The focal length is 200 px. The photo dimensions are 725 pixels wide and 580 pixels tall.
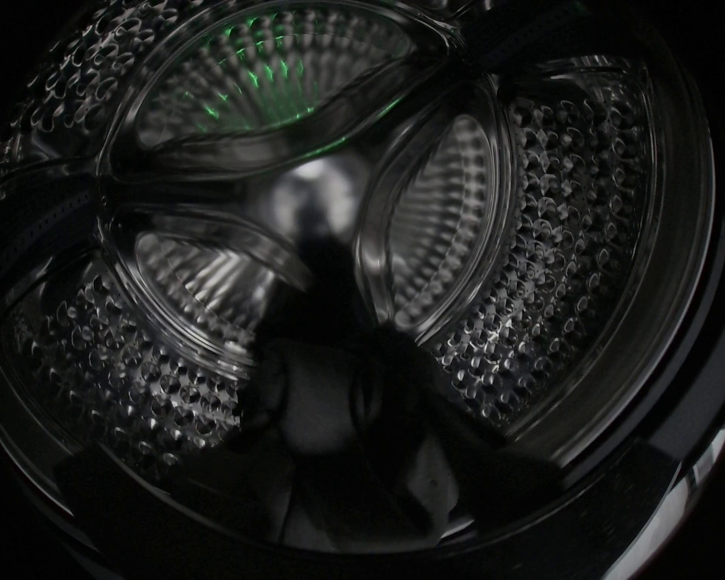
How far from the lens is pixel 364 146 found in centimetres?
14.3

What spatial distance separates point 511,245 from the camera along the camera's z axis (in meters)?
0.231

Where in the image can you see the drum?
(574,249)

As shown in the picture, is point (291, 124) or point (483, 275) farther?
point (483, 275)

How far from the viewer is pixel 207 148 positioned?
0.371ft

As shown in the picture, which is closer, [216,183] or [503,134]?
[216,183]

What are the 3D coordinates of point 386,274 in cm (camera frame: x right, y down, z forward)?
(2.8, -1.7, 21.8)

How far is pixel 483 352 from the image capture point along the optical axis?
230mm

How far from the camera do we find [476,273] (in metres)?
0.268

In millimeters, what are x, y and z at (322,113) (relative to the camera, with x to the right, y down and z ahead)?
(-31, -137, 120)

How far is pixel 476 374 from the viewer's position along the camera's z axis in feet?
0.732

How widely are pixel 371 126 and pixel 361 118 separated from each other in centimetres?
1.1

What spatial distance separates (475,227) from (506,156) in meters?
0.109

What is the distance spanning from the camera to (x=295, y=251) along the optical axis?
0.177 m

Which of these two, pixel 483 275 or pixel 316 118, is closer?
pixel 316 118

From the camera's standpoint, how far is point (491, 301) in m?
0.247

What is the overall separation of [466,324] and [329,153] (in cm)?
27.4

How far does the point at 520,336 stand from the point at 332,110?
0.304 meters
